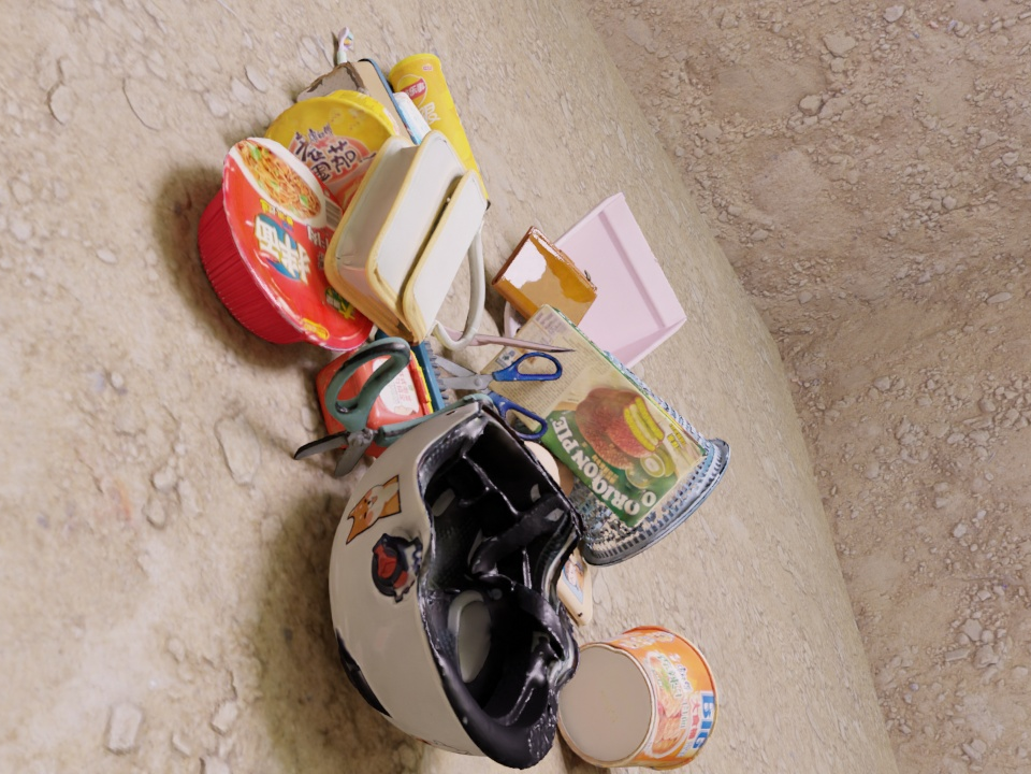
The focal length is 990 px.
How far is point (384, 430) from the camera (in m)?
0.788
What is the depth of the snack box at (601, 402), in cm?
107.7
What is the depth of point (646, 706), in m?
0.965
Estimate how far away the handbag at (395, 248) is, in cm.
87.8
